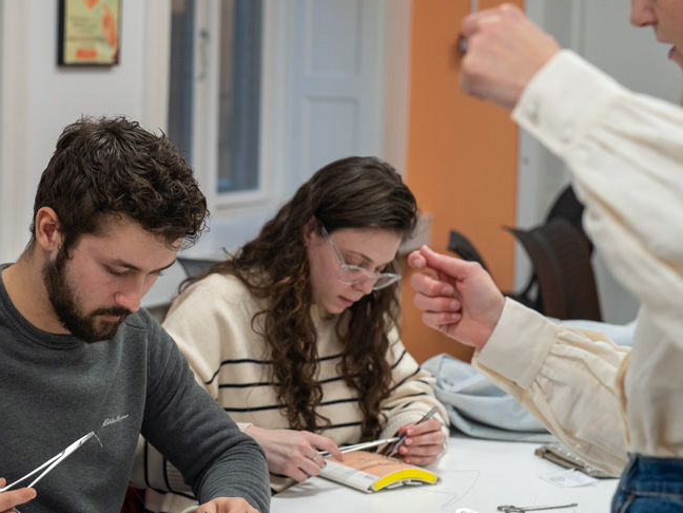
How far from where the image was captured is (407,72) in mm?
5525

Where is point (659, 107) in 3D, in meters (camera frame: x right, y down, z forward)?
(0.23, -0.11, 0.82)

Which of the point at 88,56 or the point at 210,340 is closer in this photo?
the point at 210,340

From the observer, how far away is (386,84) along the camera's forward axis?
17.8ft

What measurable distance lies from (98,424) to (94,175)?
0.44 metres

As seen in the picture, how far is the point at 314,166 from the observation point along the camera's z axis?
525 cm

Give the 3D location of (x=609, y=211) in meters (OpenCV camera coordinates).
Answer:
(0.20, -0.03, 0.83)

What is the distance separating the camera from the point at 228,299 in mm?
2385

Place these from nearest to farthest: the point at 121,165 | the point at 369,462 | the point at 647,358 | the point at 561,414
1. the point at 647,358
2. the point at 561,414
3. the point at 121,165
4. the point at 369,462

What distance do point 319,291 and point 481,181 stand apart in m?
3.06

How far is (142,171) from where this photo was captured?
172cm

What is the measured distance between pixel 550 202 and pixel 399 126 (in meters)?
0.82

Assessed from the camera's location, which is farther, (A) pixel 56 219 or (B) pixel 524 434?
(B) pixel 524 434

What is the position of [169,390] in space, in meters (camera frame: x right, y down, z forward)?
(-0.32, 0.25, 2.03)

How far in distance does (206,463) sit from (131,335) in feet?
0.94

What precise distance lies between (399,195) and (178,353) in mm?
650

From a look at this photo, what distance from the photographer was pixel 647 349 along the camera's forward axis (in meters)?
1.02

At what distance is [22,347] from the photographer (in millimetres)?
1726

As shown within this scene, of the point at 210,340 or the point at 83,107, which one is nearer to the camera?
the point at 210,340

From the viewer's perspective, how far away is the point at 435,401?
2.57m

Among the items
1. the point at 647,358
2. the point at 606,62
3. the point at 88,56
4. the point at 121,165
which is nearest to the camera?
the point at 647,358

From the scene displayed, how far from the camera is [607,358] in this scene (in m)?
1.31

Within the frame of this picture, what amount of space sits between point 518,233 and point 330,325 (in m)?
1.54
